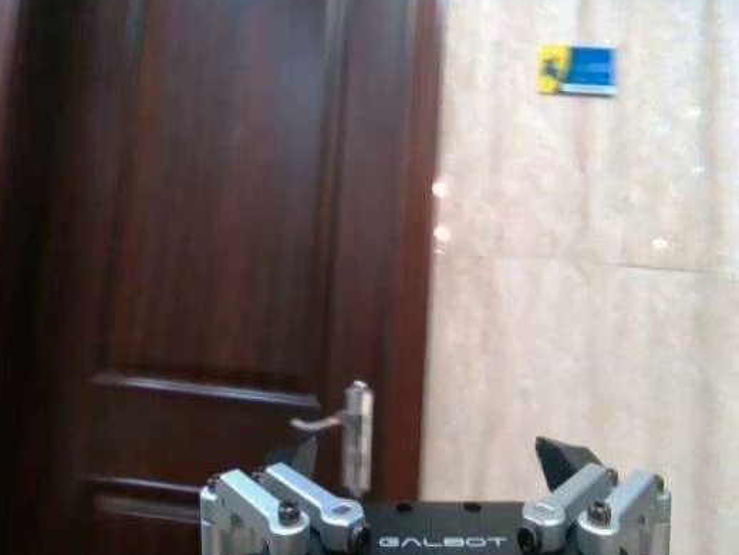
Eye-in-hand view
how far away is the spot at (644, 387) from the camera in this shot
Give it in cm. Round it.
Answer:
66 cm
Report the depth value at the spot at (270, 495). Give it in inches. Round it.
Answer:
6 in
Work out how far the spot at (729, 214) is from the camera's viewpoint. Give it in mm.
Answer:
673 mm
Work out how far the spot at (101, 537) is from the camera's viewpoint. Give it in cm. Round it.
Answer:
87 cm
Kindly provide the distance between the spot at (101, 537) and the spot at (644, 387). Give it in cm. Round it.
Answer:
96 cm
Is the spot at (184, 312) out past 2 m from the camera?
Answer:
no
